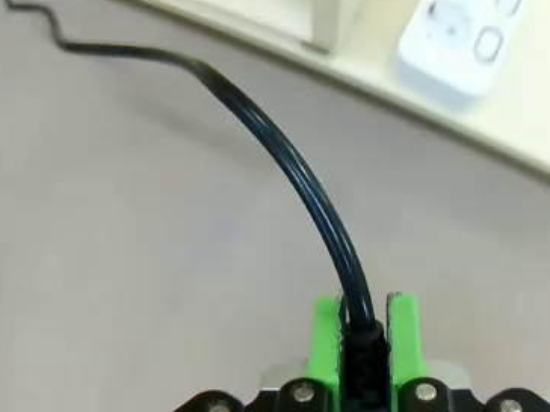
**Give me the range from the camera to the surface at (290, 326).**
41 centimetres

**Give an estimate of the distance between the surface at (275, 82) and the surface at (348, 192).**
11 centimetres

**What's the distance to the surface at (275, 82) from the camera position?**
44 centimetres

**In this picture, how far from the camera is the surface at (14, 352)?**
42 centimetres

**Estimate the true distance between the surface at (14, 352) and the surface at (290, 326).**
24 centimetres

